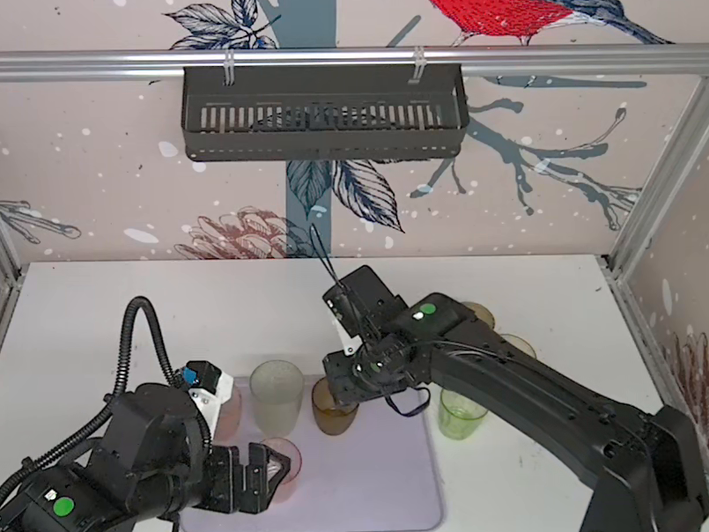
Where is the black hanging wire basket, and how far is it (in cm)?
(226, 117), 94.7 cm
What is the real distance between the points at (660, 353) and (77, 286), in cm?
107.7
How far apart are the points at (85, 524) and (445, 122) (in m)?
0.750
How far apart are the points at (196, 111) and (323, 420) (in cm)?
50.2
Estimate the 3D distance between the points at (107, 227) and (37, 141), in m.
0.204
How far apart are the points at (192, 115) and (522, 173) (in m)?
0.588
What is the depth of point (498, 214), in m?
1.192
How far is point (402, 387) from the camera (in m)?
0.796
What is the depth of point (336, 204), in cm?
118.0
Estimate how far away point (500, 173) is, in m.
1.132
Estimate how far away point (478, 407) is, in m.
0.588
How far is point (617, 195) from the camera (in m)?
1.162
